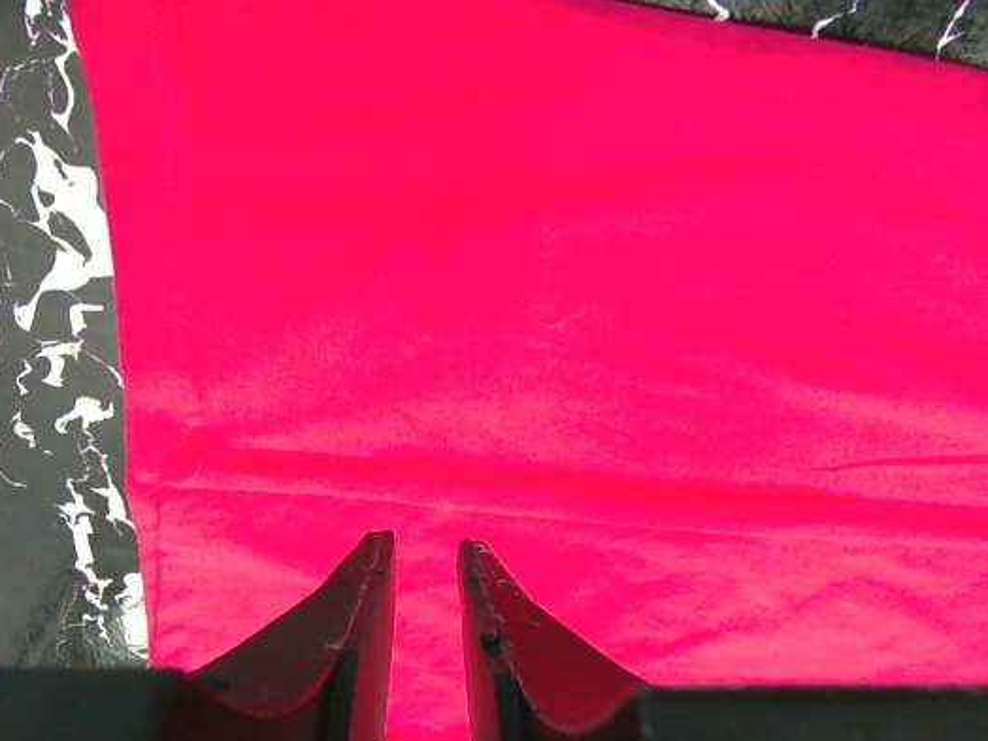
Q: Which way should I jog the tool to line it up with the red fabric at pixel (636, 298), left or right?
A: right
Q: How far forward is the red fabric, measured from the fingertips along where the gripper points? Roughly is fine.
A: 8 centimeters
